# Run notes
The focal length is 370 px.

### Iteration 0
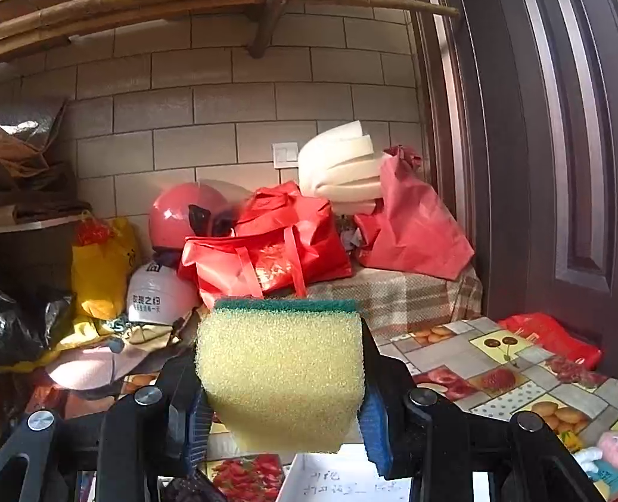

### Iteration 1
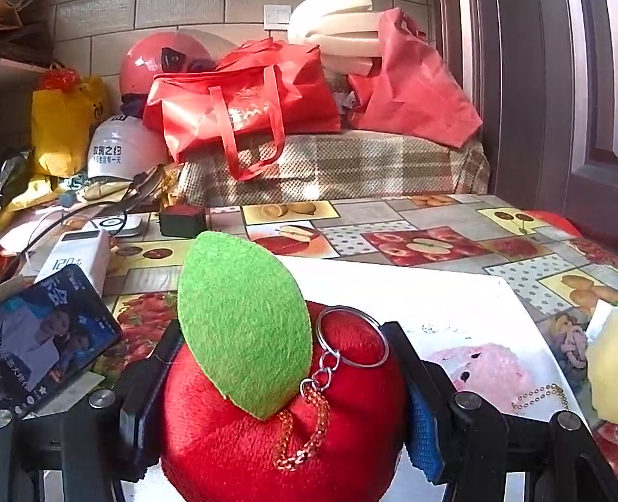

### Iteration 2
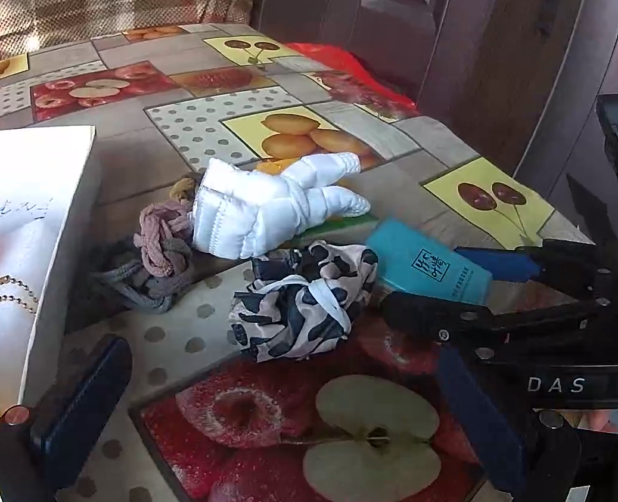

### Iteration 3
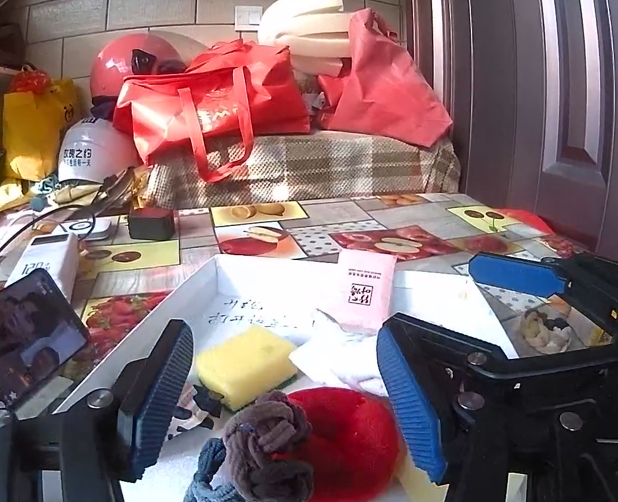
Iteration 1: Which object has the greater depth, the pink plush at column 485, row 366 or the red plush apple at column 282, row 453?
The pink plush.
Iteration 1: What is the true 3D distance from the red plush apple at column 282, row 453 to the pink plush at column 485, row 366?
14.6 centimeters.
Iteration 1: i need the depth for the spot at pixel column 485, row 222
59.8 centimeters.
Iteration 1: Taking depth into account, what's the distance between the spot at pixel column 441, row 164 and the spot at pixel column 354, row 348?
80.2 centimeters.
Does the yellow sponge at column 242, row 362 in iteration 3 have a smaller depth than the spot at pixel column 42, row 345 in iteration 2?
No.
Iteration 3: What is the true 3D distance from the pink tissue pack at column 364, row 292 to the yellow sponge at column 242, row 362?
12.3 centimeters.
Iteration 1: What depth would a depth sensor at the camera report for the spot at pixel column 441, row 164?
80.1 centimeters.
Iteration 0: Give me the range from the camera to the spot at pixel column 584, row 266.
81.2 centimeters.
